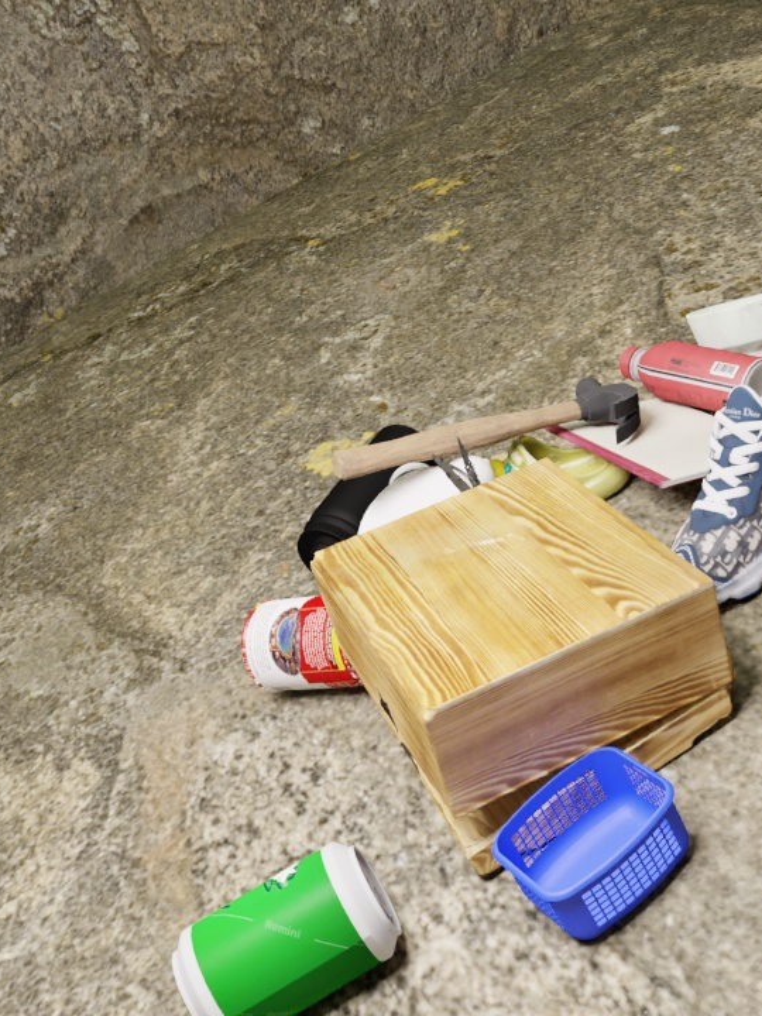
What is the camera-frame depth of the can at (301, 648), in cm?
118.5
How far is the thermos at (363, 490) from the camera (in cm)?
135.8
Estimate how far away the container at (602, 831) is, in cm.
86.5
